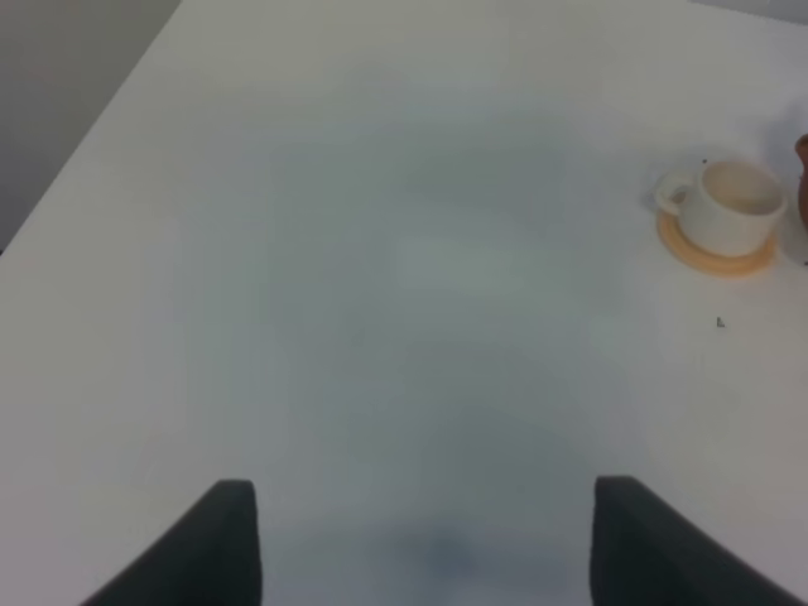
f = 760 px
Relative to the jaws, the side-to-side position of the teacup at [731, 206] is twenty centimetres to the right.
The teacup at [731, 206] sits forty-nine centimetres from the camera.
